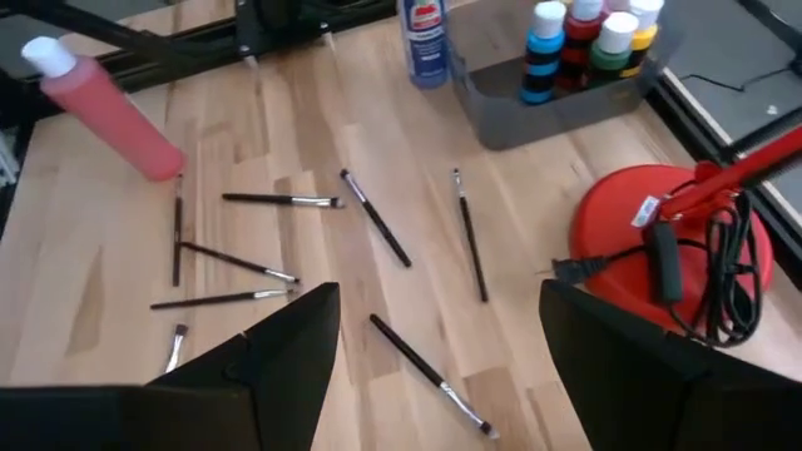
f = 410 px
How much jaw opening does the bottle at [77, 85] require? 0.047 metres.
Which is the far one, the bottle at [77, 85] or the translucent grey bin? The translucent grey bin.
